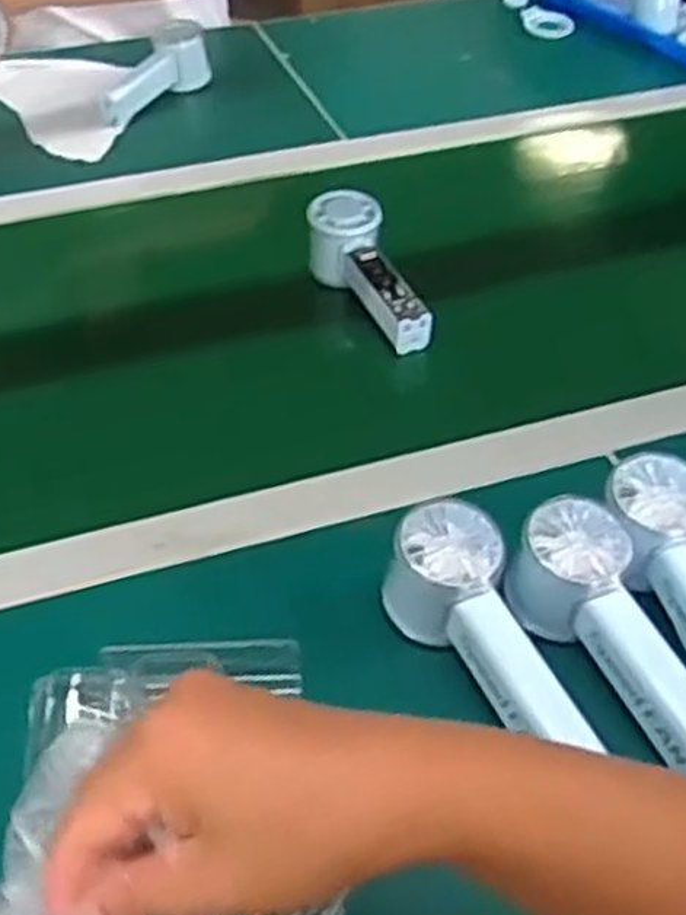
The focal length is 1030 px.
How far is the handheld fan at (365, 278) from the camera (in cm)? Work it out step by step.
Edge pixels: (323, 192), (401, 355)
Actual size ~ 13.8 cm
Size in the image = sqrt((401 - 323)**2 + (355 - 192)**2) = 181 px
Distance from the camera = focal length * actual size / size in the image = 1030 * 13.8 / 181 = 78.5 cm
